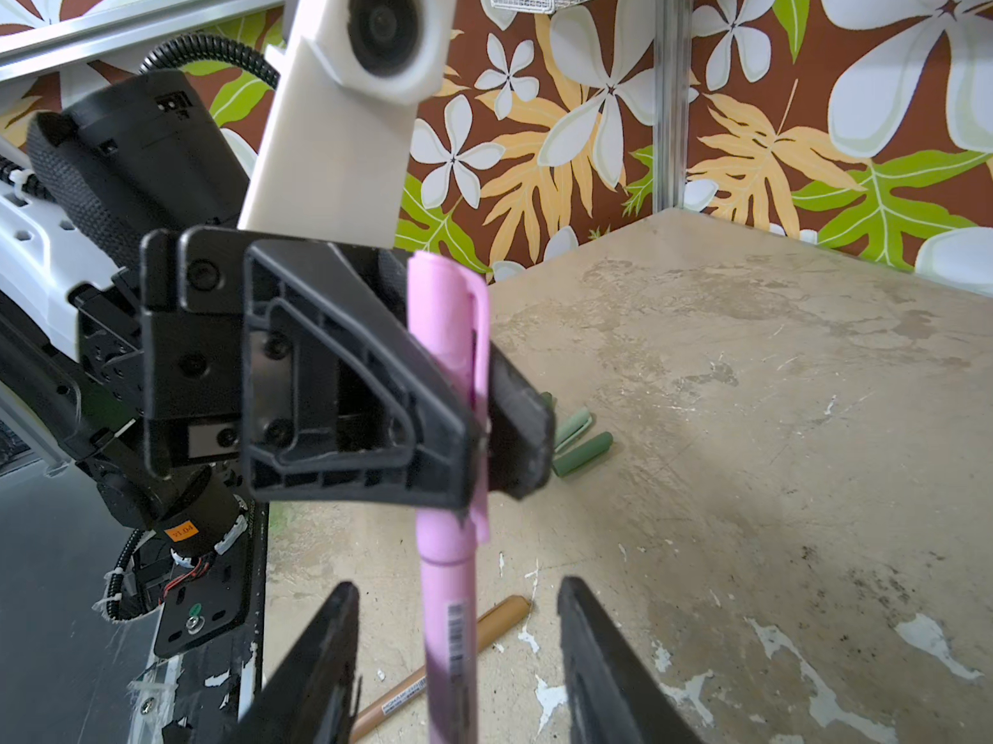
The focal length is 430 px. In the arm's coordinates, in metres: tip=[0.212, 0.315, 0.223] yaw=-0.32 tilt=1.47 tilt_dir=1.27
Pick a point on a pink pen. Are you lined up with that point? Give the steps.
Pink pen: pixel (449, 295)
Spot straight below the gripper: (449, 605)
Offset right in the image ~ 0.014 m
Offset up in the image ~ 0.027 m
Image right, in the arm's axes = (cos(yaw), sin(yaw)) = (cos(-0.32), sin(-0.32)) = (0.949, -0.315)
Image up, in the arm's axes = (-sin(yaw), cos(yaw)) = (0.315, 0.949)
Move = offset right * image right + offset up * image up = 0.014 * (0.949, -0.315) + 0.027 * (0.315, 0.949) = (0.022, 0.021) m
New position = tip + move = (0.212, 0.315) + (0.022, 0.021) = (0.234, 0.336) m
Distance to move = sqrt(0.022**2 + 0.021**2) = 0.030 m
Lined up (within 0.02 m)? 0.030 >= 0.02, so no
